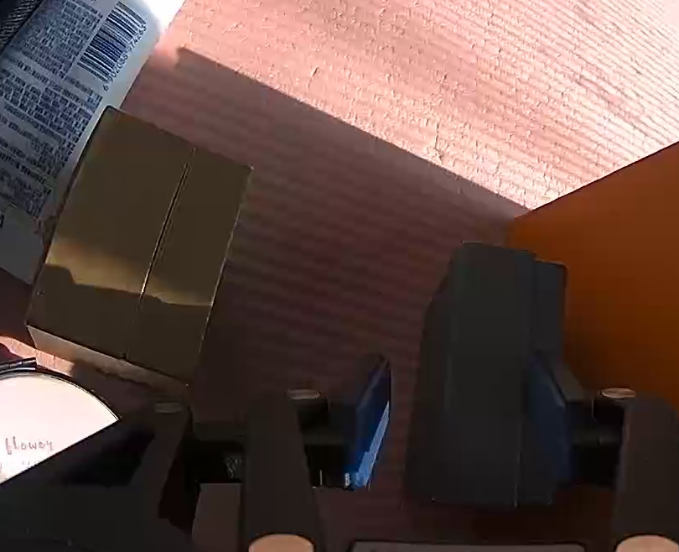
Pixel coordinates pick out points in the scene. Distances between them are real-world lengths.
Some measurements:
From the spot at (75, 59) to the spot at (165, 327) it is 10.0 centimeters.
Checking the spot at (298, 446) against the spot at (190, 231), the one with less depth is the spot at (298, 446).
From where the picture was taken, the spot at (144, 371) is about 14.5 centimeters away.
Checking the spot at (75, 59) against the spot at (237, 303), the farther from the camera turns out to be the spot at (237, 303).
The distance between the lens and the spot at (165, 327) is 14.4 centimeters.
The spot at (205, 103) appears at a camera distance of 22.4 centimeters.
